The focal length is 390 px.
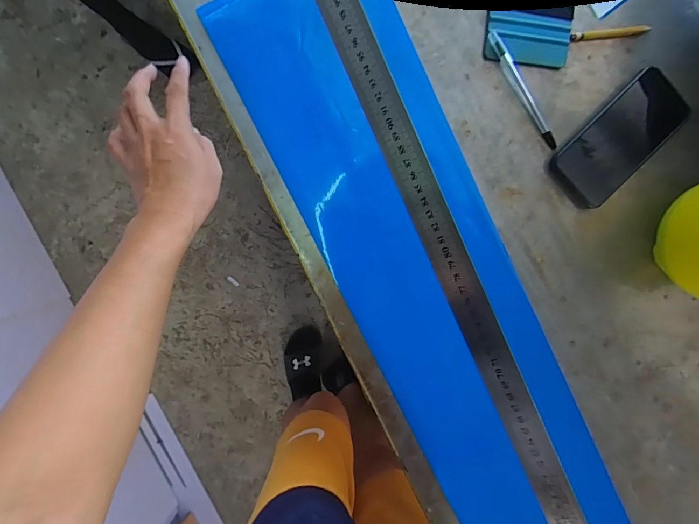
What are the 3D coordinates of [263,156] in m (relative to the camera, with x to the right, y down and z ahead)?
(-0.098, -0.120, 0.443)

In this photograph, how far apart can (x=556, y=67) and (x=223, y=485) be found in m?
1.354

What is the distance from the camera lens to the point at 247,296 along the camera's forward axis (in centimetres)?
118.4

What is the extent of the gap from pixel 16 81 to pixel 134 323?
1.243m

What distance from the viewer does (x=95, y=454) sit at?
25.7cm

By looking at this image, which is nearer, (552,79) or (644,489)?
(552,79)

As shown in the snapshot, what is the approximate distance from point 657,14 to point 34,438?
0.714m

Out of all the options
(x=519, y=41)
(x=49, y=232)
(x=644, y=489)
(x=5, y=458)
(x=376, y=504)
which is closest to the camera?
(x=5, y=458)

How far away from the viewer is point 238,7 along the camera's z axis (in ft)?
1.432

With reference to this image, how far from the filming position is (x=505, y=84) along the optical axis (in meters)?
0.448

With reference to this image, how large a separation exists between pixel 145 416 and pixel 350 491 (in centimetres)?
83.9

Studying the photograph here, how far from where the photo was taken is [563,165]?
1.187 meters

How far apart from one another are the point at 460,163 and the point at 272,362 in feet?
3.094

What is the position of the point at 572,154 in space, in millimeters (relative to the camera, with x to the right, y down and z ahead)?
(665, -323, 1163)

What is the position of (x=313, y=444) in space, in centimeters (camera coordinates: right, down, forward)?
(-5.7, 28.9, 61.6)

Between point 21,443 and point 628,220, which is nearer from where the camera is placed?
point 21,443

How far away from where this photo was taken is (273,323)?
1198 millimetres

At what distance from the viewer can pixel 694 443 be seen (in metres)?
0.503

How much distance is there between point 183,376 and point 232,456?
0.298 meters

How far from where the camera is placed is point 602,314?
48.2cm

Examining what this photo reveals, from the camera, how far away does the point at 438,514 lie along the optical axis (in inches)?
19.41

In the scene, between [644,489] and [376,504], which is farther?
[376,504]

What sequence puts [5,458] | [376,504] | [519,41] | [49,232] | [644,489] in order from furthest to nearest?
[49,232], [376,504], [644,489], [519,41], [5,458]
